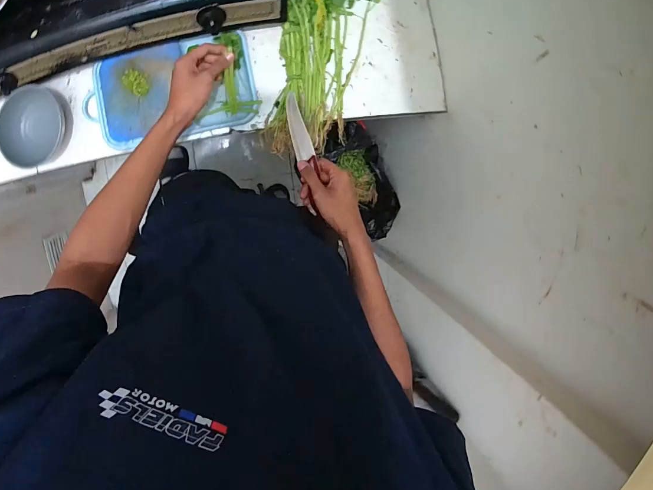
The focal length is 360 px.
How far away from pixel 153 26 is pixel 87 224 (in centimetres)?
39.5

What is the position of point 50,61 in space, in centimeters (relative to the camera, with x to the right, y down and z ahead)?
(-49.1, -33.2, 45.2)

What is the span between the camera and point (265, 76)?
647mm

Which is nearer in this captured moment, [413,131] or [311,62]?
[311,62]

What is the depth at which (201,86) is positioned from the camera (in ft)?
1.50

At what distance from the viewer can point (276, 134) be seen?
2.241ft

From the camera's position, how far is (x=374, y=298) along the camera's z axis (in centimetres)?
51.3

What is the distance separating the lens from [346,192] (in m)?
0.57

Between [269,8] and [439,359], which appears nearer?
[269,8]

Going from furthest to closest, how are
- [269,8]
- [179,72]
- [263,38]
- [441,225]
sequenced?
[441,225], [263,38], [269,8], [179,72]

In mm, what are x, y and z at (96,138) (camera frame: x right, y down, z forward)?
(-434, -201, 570)

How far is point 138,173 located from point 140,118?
261mm

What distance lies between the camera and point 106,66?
0.53 meters

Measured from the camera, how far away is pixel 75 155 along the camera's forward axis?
1.910ft

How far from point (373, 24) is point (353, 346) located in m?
0.66

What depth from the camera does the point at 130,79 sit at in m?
0.54

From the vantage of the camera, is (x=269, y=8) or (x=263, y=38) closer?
(x=269, y=8)

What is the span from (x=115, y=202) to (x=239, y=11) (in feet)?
1.34

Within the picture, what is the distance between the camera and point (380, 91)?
71.2cm

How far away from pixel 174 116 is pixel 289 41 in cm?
30.4

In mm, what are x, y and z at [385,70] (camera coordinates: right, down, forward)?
(136, -365, 706)

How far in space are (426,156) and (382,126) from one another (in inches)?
12.14

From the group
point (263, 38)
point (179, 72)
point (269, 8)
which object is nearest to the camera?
point (179, 72)
